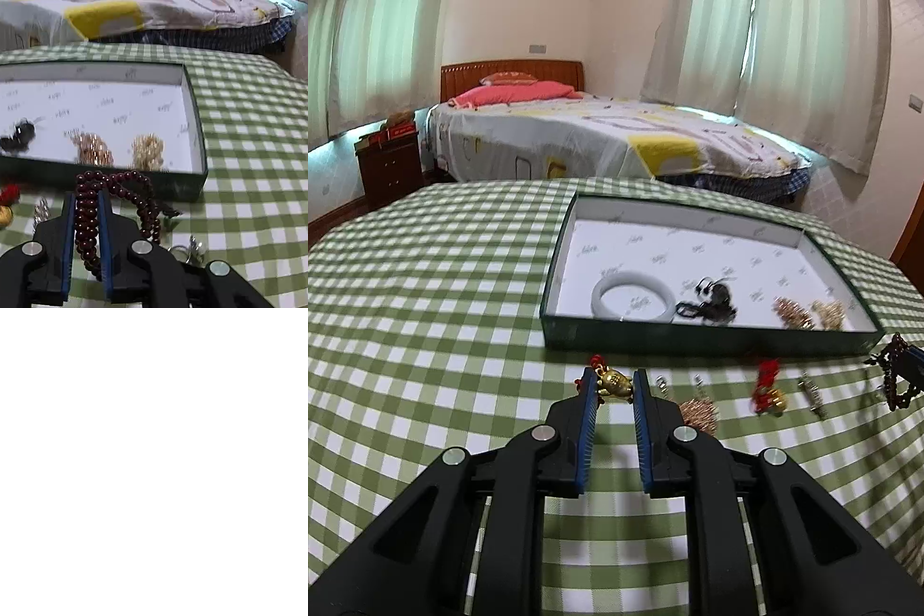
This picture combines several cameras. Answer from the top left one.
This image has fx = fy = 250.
Straight-line distance, the bed @ (135, 11) to the small silver brooch @ (43, 208): 23 inches.
The estimated depth of the bed @ (135, 11) from the camera is 23 inches.
In this image, the depth of the spot at pixel (290, 82) is roughly 16 inches.
